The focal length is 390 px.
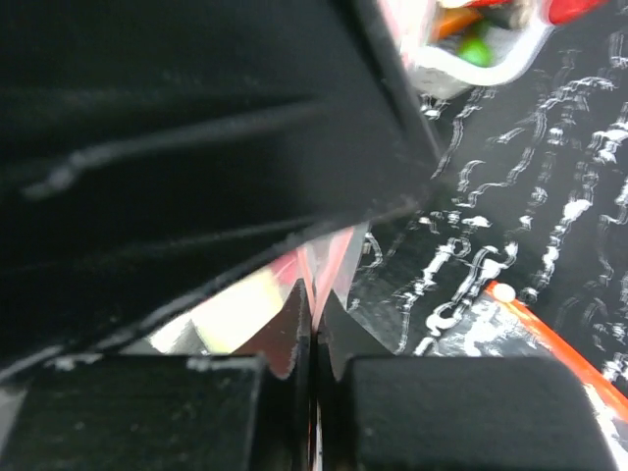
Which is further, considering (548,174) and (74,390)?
(548,174)

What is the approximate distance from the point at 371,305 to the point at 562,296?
189mm

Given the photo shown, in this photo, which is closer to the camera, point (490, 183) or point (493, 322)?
point (493, 322)

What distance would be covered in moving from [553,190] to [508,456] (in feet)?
1.43

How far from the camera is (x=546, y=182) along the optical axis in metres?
0.40

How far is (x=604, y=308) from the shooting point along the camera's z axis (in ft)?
1.22

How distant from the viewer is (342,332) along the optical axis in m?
0.09

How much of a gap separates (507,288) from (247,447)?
0.39 metres

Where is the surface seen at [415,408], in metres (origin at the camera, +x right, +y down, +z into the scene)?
(0.008, 0.014, 0.032)

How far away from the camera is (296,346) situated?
0.09m

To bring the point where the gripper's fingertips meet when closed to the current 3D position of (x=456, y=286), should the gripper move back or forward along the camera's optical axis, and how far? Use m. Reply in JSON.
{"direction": "forward", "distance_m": 0.228}

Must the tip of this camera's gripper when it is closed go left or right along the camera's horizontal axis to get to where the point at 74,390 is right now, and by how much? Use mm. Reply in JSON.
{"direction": "left", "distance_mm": 19}

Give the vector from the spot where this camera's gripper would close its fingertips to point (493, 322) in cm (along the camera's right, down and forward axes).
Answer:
(17.1, 6.1, 22.1)

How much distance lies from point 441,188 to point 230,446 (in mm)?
394

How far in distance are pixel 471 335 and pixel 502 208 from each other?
13.2cm

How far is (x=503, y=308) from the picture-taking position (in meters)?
0.37

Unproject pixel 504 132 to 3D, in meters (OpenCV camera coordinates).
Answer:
(0.198, -0.113, 0.404)

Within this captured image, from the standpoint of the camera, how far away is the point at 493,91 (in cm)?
41.3

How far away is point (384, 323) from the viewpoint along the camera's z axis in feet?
1.22

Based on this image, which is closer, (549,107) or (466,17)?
(466,17)

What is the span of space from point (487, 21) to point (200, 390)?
0.40 meters

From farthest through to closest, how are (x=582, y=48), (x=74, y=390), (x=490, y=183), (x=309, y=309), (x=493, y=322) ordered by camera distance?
(x=582, y=48), (x=490, y=183), (x=493, y=322), (x=309, y=309), (x=74, y=390)

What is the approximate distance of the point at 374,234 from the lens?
38.7cm

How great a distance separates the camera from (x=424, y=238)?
0.39m

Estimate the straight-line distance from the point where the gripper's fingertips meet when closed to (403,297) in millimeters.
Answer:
246

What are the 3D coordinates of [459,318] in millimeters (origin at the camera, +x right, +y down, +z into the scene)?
(138, 76, 372)

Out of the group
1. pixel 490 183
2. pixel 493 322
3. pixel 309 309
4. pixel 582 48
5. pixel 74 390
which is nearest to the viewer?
pixel 74 390
